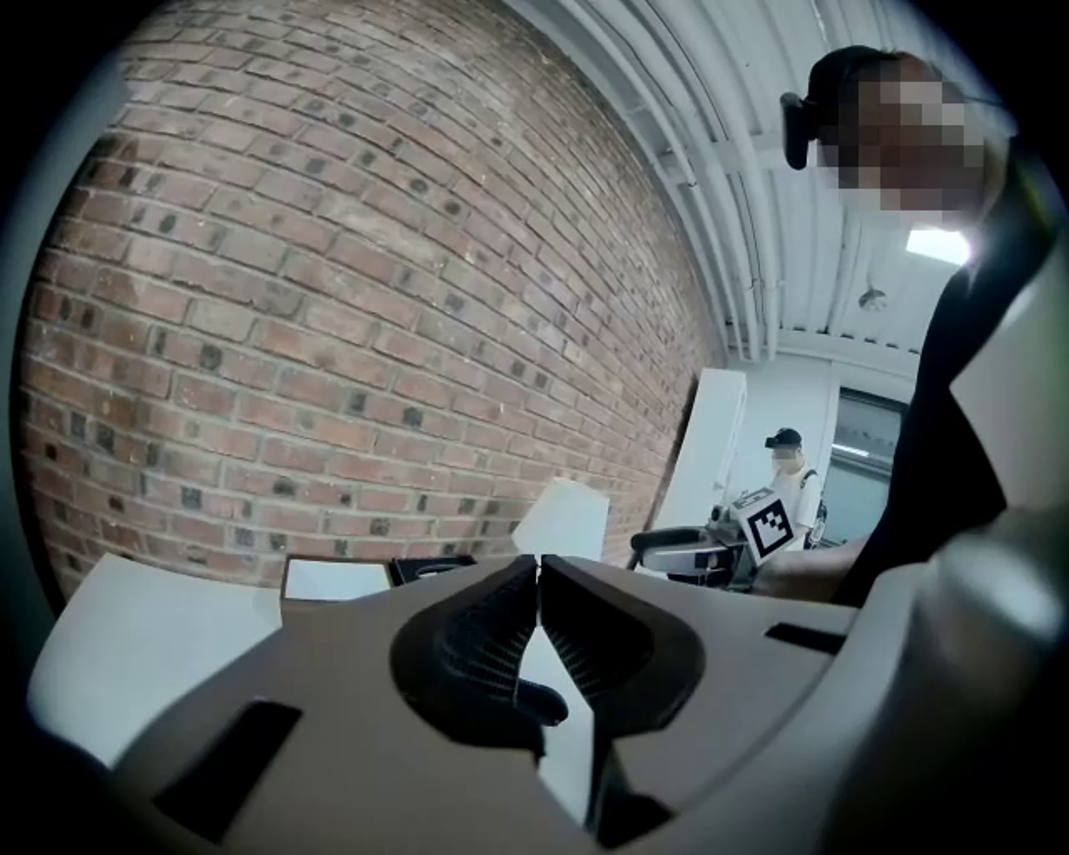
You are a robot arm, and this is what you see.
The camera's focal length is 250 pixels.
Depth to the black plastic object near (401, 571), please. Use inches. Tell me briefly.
Depth: 17.4 inches.

